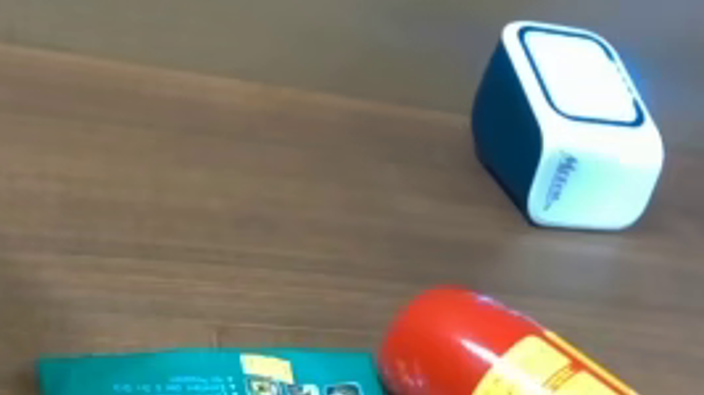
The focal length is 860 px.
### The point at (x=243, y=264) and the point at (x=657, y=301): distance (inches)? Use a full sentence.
The distance of the point at (x=243, y=264) from the point at (x=657, y=301) is about 9.7 in.

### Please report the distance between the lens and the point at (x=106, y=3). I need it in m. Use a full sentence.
The camera sees the point at (x=106, y=3) at a depth of 0.579 m.

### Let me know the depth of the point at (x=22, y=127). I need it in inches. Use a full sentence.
The distance from the camera to the point at (x=22, y=127) is 19.1 in.

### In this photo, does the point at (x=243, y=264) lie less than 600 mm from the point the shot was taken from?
yes

